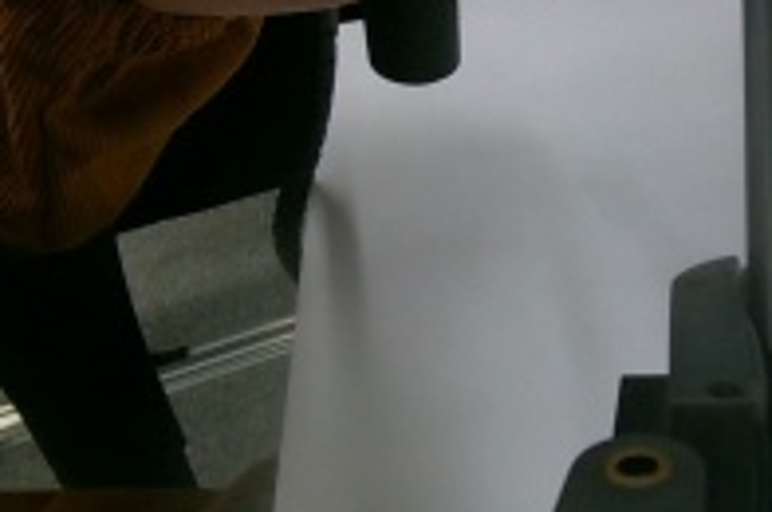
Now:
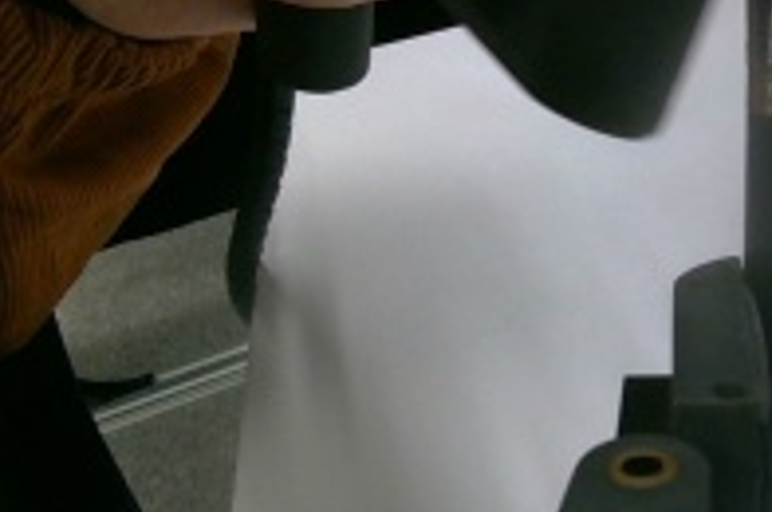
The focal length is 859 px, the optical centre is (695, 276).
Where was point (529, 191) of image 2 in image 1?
[563, 129]
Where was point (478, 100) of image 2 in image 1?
[516, 52]
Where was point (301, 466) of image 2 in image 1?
[350, 355]
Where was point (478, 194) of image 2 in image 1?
[515, 132]
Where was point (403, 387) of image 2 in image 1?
[444, 292]
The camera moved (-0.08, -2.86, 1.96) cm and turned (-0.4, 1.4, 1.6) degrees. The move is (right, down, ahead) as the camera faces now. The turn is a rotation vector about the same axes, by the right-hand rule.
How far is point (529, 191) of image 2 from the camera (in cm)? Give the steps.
Match in image 1: (563, 129)
Lens distortion: small
Without the rotation = (563, 129) rotated by (0.4, -1.4, -1.6) degrees = (537, 126)
Parallax in y = 126 − 191 = -65 px
Pixels from centre = 126 − 276 = -150 px
Depth = (focal length × move down − pixels from centre × move ahead) ÷ parallax = (859 × (-2.86) − (-150) × 1.96) ÷ (-65) = (-2456.74 − (-294)) ÷ (-65) = -2162.74 ÷ (-65) = 33.3 cm
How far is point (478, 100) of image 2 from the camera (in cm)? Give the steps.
Match in image 1: (516, 52)
Lens distortion: small
Without the rotation = (516, 52) rotated by (0.4, -1.4, -1.6) degrees = (487, 50)
Parallax in y = 50 − 100 = -50 px
Pixels from centre = 50 − 276 = -226 px
Depth = (focal length × move down − pixels from centre × move ahead) ÷ parallax = (859 × (-2.86) − (-226) × 1.96) ÷ (-50) = (-2456.74 − (-442.96)) ÷ (-50) = -2013.78 ÷ (-50) = 40.3 cm
